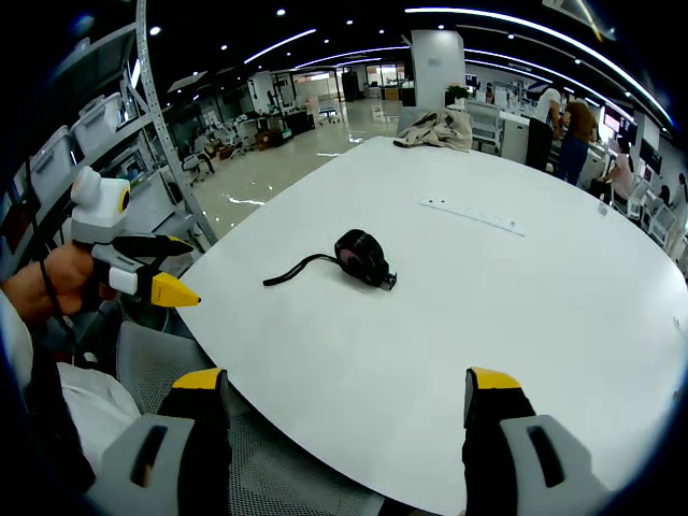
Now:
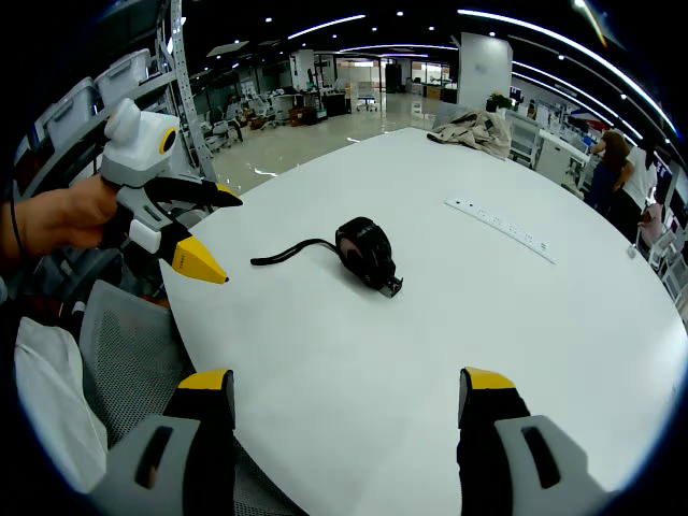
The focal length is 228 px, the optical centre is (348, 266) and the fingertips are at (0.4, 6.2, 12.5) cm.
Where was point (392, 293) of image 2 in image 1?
[390, 286]
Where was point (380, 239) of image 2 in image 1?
[372, 244]
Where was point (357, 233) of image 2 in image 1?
[353, 243]
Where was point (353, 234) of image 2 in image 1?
[350, 245]
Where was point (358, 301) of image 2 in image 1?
[362, 300]
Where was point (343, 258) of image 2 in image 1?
[344, 266]
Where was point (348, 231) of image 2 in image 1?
[346, 243]
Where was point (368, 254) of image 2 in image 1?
[365, 258]
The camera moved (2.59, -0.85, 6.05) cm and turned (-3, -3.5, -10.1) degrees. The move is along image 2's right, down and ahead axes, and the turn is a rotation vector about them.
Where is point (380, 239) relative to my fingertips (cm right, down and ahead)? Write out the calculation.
In image 1: (372, 244)
Lens distortion: small
Corrected for the turn = (372, 244) rotated by (3, 3.5, 10.1) degrees = (391, 238)
Shift in x = 391 - 380 = 11 px
Pixels from centre = 391 - 348 = 43 px
Depth = (focal length * move right - pixels from centre * move ahead) / shift = (228 * 2.59 - 43 * 6.05) / 11 = (590.52 - 260.15) / 11 = 330.37 / 11 = 30.0 cm
Right of the camera = (x - centre x) * depth / focal length = (380 - 348) * 30.0 / 228 = 4.2 cm
Down from the camera = (y - centre y) * depth / focal length = (239 - 266) * 30.0 / 228 = -3.6 cm
From the fingertips = (right, down, depth) - fingertips = (4.2, -3.6, 30.0) - (0.4, 6.2, 12.5) = (3.8, -9.8, 17.5) cm
Would closing now pinch that exact spot? no
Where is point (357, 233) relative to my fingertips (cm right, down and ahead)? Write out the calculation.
In image 1: (353, 243)
Lens distortion: small
Corrected for the turn = (353, 243) rotated by (3, 3.5, 10.1) degrees = (372, 233)
Shift in x = 372 - 357 = 15 px
Pixels from centre = 372 - 348 = 24 px
Depth = (focal length * move right - pixels from centre * move ahead) / shift = (228 * 2.59 - 24 * 6.05) / 15 = (590.52 - 145.2) / 15 = 445.32 / 15 = 29.7 cm
Right of the camera = (x - centre x) * depth / focal length = (357 - 348) * 29.7 / 228 = 1.2 cm
Down from the camera = (y - centre y) * depth / focal length = (233 - 266) * 29.7 / 228 = -4.3 cm
From the fingertips = (right, down, depth) - fingertips = (1.2, -4.3, 29.7) - (0.4, 6.2, 12.5) = (0.8, -10.5, 17.2) cm
Would closing now pinch that exact spot? no
